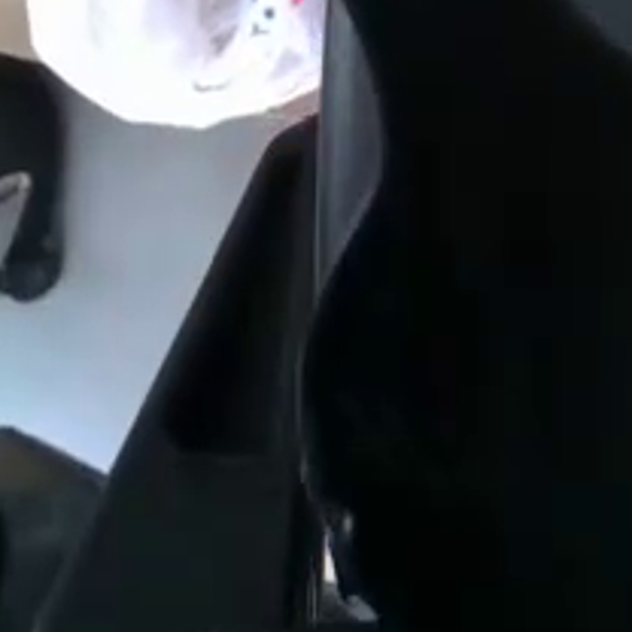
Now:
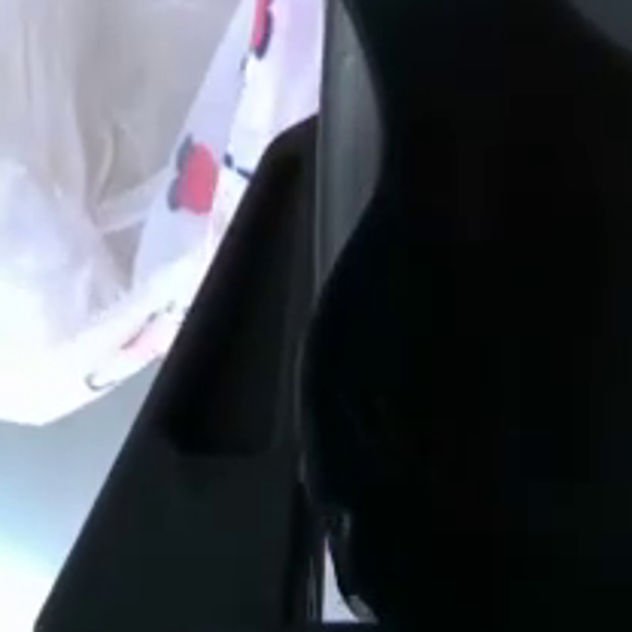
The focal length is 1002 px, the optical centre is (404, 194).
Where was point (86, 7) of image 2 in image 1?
out of view
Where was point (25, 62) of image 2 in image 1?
out of view
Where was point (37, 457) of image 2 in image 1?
hidden
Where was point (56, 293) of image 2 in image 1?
[179, 71]
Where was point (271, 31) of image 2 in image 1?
out of view
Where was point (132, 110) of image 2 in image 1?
out of view
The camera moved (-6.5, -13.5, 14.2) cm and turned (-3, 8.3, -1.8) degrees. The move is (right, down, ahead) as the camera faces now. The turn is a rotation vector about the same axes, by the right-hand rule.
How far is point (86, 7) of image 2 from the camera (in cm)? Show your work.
Same point in image 1: out of view, so can't triangulate
Depth by eye ≈ 39.6 cm
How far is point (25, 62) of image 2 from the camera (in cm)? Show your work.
Same point in image 1: out of view, so can't triangulate
Depth by eye ≈ 37.9 cm
